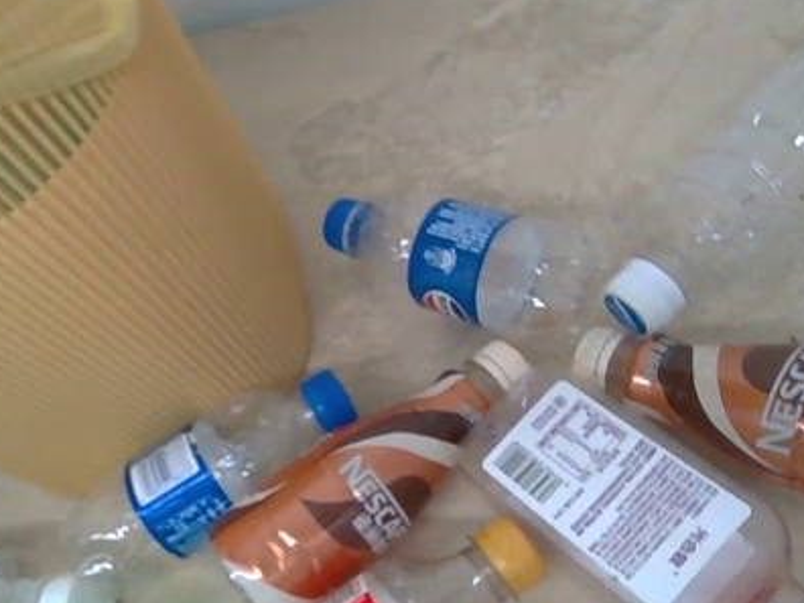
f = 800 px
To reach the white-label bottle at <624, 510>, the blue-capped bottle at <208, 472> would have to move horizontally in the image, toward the right.
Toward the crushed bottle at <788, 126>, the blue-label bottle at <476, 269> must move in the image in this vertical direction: up.
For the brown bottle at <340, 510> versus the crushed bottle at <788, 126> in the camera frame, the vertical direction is down.
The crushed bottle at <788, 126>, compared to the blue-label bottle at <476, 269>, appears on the right side in the image.
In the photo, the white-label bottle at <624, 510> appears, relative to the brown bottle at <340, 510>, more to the right.
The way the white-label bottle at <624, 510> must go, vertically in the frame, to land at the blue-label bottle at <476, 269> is up.
